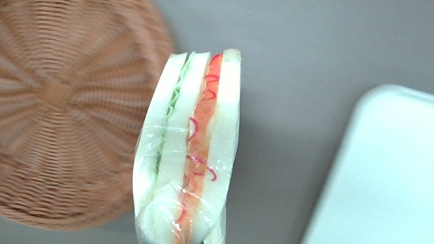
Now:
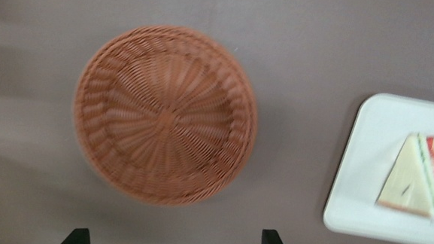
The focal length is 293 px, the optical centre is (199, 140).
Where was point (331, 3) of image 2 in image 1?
out of view
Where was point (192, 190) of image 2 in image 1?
[84, 210]
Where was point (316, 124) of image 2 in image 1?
[289, 129]
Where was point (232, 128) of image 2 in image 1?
hidden
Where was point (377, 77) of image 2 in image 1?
[392, 61]
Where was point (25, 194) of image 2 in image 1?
out of view
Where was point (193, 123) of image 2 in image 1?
[98, 106]
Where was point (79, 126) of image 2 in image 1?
out of view
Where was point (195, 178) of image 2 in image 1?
[94, 192]
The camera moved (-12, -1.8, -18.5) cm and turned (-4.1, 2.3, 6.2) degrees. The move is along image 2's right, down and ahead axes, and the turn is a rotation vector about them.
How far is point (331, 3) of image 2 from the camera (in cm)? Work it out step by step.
Match in image 1: out of view, so can't triangulate
Depth ≈ 45.0 cm
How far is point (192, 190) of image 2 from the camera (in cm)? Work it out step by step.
Match in image 1: (84, 210)
Lens distortion: small
Without the rotation = (84, 210) rotated by (4.1, -2.3, -6.2) degrees = (79, 202)
Shift in x = 79 − 192 = -113 px
Pixels from centre = 79 − 199 = -120 px
Depth = (focal length × move right − pixels from centre × move ahead) ÷ shift = (293 × (-12) − (-120) × (-18.5)) ÷ (-113) = (-3516 − 2220) ÷ (-113) = -5736 ÷ (-113) = 50.8 cm
